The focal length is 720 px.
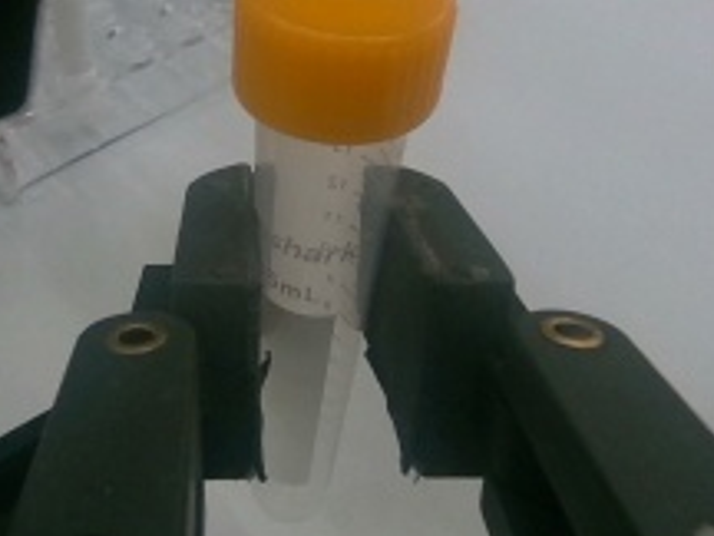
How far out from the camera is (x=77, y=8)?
214 mm

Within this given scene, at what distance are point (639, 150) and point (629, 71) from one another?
55mm

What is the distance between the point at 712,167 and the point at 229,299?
0.871ft

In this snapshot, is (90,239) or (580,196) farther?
(580,196)

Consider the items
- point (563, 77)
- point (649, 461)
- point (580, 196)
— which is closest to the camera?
point (649, 461)

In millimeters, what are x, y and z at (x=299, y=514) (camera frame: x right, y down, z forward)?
(-15, 60, 179)

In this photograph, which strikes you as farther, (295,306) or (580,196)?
(580,196)

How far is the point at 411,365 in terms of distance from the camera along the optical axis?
0.08m

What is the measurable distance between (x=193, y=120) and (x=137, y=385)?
0.23m

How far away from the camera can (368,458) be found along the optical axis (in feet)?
0.63

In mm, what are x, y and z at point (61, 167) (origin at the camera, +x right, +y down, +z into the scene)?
(-107, -36, 247)

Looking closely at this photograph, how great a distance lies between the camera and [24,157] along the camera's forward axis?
9.17 inches

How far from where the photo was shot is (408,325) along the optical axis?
7.6cm

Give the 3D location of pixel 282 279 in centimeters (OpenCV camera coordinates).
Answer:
(-0.8, 0.1, 7.7)

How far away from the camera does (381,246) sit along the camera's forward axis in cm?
7.8

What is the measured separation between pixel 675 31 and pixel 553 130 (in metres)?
0.11

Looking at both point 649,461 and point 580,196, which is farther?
point 580,196

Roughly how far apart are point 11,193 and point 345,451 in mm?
144

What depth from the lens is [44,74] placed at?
8.68 inches

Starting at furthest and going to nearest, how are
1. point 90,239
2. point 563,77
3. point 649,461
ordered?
point 563,77 > point 90,239 > point 649,461

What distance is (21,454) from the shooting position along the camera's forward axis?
0.06 metres

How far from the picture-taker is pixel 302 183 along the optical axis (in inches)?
2.61
